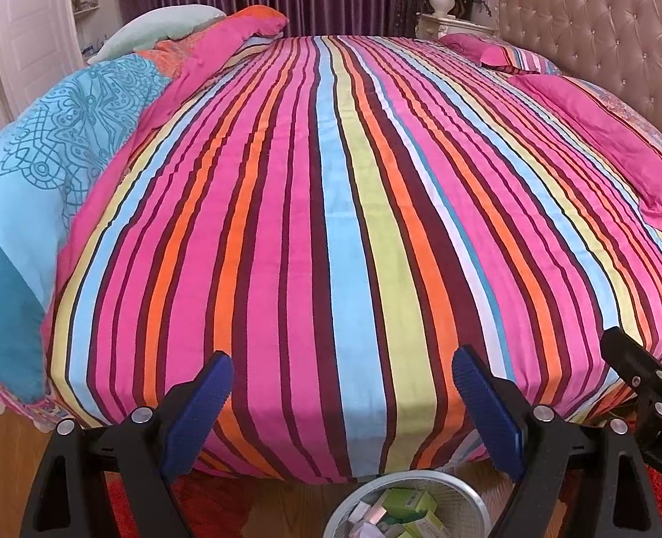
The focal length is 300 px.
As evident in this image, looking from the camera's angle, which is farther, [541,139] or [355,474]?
[541,139]

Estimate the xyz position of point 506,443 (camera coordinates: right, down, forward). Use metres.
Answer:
(0.047, 0.047, 0.061)

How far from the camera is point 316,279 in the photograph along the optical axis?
24.9 cm

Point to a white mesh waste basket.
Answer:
[477, 512]

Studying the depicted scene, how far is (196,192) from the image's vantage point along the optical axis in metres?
0.33

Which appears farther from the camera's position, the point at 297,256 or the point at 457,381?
the point at 297,256

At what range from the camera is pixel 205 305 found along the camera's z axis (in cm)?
23.8

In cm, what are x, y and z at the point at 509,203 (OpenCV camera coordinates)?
(21.1, -7.9, 30.8)

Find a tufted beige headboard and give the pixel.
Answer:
(637,44)

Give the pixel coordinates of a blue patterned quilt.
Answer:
(47, 153)

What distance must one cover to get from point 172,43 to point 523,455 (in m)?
0.93

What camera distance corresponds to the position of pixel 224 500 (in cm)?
29.7

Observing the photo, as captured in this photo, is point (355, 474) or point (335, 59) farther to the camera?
point (335, 59)

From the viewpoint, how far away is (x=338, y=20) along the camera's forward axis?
2005mm

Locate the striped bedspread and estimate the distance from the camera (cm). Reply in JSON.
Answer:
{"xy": [367, 202], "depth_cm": 30.8}

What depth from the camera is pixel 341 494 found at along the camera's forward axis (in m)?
0.51

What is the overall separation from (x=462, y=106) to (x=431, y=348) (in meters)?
0.52

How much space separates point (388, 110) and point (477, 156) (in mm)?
181

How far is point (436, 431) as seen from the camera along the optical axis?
0.21 metres

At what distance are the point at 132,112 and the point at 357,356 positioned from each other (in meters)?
0.55

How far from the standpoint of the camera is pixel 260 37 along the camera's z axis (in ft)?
2.77
